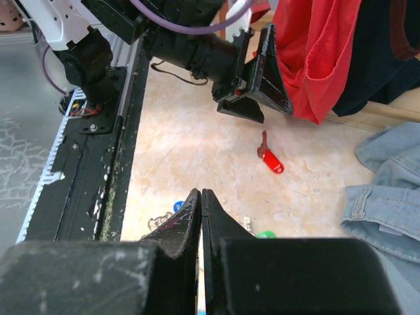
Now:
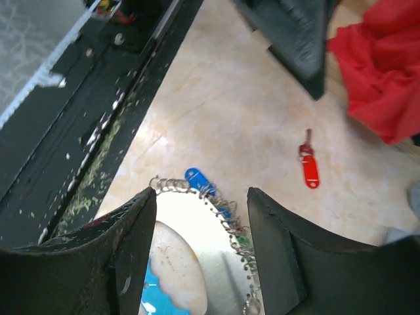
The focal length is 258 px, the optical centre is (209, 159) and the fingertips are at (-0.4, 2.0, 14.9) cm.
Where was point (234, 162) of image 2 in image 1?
[209, 184]
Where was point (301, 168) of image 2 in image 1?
[263, 168]
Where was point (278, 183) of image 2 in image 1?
[248, 187]
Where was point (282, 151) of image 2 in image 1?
[244, 161]
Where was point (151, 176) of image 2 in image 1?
[148, 220]
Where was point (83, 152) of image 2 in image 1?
[92, 221]
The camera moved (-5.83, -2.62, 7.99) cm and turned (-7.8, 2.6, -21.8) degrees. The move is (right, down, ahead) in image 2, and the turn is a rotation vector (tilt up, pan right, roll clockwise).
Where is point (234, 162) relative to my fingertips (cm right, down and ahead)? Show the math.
Match in image 1: (209, 184)
Lens distortion: small
Corrected for the turn = (209, 184) rotated by (7.8, -2.6, 21.8) degrees = (195, 146)
Disparity in x = 195 - 234 = -39 px
Pixels from centre = 195 - 209 = -14 px
Depth = (focal length * move right - pixels from centre * move ahead) / disparity = (258 * (-5.83) - (-14) * 7.99) / (-39) = (-1504.14 - (-111.86)) / (-39) = -1392.28 / (-39) = 35.7 cm
Right of the camera = (x - centre x) * depth / focal length = (234 - 209) * 35.7 / 258 = 3.5 cm
Down from the camera = (y - centre y) * depth / focal length = (162 - 159) * 35.7 / 258 = 0.4 cm
Offset = (right, down, depth) - fingertips = (3.5, 0.4, 35.7) - (-0.4, 2.0, 14.9) = (3.9, -1.6, 20.8) cm
Is that point where the fingertips would close? no
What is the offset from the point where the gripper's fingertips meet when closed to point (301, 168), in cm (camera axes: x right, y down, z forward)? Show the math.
Match in image 1: (263, 168)
Lens distortion: small
Corrected for the turn = (263, 168) rotated by (7.8, -2.6, 21.8) degrees = (251, 151)
Disparity in x = 251 - 301 = -50 px
Pixels from centre = 251 - 209 = 42 px
Depth = (focal length * move right - pixels from centre * move ahead) / disparity = (258 * (-5.83) - 42 * 7.99) / (-50) = (-1504.14 - 335.58) / (-50) = -1839.72 / (-50) = 36.8 cm
Right of the camera = (x - centre x) * depth / focal length = (301 - 209) * 36.8 / 258 = 13.1 cm
Down from the camera = (y - centre y) * depth / focal length = (168 - 159) * 36.8 / 258 = 1.3 cm
Offset = (right, down, depth) - fingertips = (13.1, 1.3, 36.8) - (-0.4, 2.0, 14.9) = (13.5, -0.7, 21.9) cm
Is that point where the fingertips would close? no
